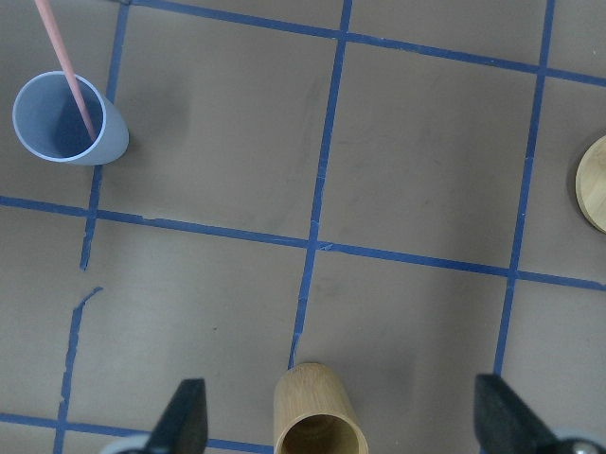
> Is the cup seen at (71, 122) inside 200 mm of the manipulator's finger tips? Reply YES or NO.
NO
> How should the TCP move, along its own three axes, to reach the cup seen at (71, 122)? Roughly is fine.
It's 10 in left, 5 in up and 12 in forward.
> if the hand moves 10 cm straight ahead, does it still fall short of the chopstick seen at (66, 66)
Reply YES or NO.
YES
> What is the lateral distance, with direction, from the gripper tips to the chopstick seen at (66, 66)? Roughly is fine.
8 in left, more or less.
